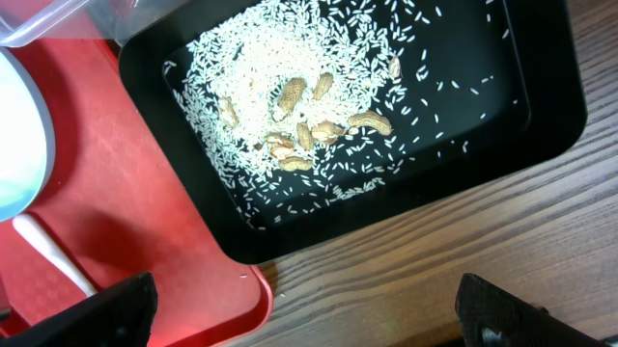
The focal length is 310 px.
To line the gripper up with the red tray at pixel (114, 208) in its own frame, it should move 0.179 m to the left and 0.079 m down.
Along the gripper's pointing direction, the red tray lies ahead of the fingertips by 0.176 m.
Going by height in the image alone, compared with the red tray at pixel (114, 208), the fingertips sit lower.
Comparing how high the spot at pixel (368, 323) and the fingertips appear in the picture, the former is lower.
